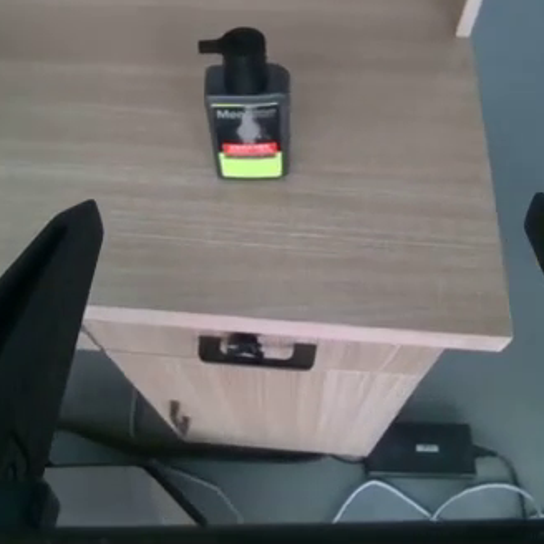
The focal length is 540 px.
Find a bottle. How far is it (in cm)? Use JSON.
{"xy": [246, 82], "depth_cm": 39.1}
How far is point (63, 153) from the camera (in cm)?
51.0
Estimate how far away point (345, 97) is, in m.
0.545
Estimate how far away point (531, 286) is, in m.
1.250
